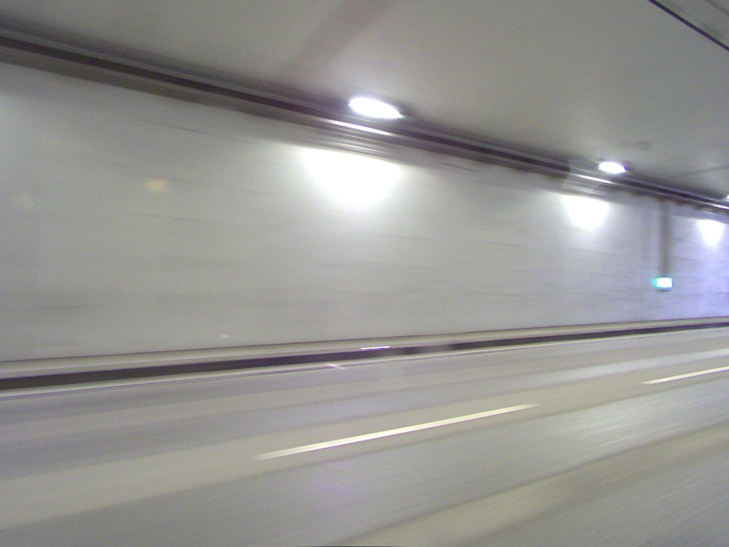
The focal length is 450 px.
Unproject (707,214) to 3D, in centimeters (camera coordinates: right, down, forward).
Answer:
(1429, -234, 1908)

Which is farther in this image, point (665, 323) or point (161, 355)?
point (665, 323)

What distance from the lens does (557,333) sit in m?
11.7

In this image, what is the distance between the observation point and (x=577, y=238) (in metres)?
14.2

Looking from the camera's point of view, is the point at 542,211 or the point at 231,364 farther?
the point at 542,211

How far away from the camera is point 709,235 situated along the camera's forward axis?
62.8 ft

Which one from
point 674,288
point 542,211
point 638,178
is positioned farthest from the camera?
point 674,288

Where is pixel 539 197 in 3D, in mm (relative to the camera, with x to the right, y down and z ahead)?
(5113, -2150, 13304)

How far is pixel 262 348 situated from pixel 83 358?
297cm

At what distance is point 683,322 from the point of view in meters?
15.5

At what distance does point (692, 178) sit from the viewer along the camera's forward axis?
16.1 metres

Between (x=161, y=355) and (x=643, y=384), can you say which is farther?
(x=161, y=355)

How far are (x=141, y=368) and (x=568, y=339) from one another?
32.3 ft

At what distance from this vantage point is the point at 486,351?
31.8 feet

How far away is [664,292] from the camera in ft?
55.8

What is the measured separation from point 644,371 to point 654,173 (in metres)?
10.3

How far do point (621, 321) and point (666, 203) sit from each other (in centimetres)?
543

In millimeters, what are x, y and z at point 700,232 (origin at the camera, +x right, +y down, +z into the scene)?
(13725, -1601, 18673)

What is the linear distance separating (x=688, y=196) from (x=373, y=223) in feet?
48.7

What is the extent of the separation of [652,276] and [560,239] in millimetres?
5496

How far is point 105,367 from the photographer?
712cm

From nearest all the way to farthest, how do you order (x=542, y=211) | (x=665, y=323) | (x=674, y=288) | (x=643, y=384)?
1. (x=643, y=384)
2. (x=542, y=211)
3. (x=665, y=323)
4. (x=674, y=288)

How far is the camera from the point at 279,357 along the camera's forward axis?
26.5 ft
